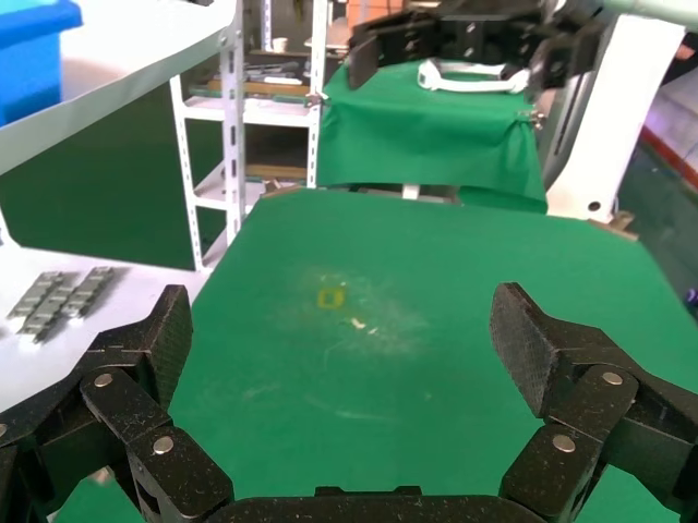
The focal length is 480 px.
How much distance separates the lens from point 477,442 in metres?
0.432

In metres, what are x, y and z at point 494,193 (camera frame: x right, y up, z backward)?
(0.386, 0.182, -1.311)

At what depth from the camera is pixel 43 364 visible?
1.805ft

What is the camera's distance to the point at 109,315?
63.6 cm

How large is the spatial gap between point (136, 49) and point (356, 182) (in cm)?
92.7

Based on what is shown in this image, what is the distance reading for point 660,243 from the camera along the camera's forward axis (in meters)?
2.354

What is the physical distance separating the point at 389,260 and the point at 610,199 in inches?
57.34

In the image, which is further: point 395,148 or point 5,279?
point 395,148

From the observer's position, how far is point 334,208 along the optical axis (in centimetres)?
73.3

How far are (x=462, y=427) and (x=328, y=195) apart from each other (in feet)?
1.431

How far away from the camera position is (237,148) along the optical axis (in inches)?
24.98

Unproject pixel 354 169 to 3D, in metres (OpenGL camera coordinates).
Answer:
(0.013, 0.253, -1.315)

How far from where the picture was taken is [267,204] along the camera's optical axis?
28.43 inches

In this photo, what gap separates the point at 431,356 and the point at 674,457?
0.414m

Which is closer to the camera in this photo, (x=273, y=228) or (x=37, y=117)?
(x=37, y=117)

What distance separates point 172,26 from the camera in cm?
51.5

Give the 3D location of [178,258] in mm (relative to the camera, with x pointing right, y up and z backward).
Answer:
(-680, 11, -1837)

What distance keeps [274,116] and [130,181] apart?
1.248 meters

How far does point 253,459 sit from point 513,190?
1074 mm

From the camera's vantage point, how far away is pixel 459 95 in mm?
1288

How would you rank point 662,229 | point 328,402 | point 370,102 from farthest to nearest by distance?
1. point 662,229
2. point 370,102
3. point 328,402

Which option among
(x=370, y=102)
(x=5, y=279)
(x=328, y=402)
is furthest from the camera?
(x=370, y=102)

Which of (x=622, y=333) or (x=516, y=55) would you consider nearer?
(x=516, y=55)
